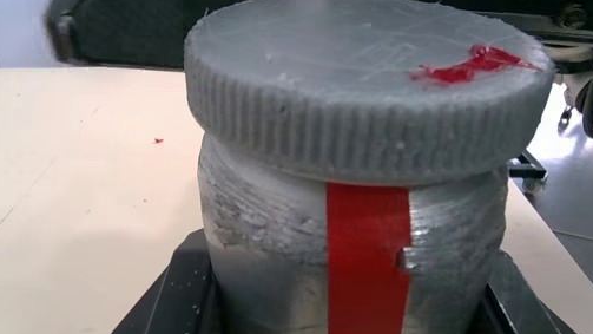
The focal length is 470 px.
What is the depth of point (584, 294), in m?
0.290
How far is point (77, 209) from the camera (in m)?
0.326
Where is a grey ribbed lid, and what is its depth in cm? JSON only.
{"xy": [355, 57], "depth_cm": 5.8}
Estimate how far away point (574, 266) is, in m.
0.313
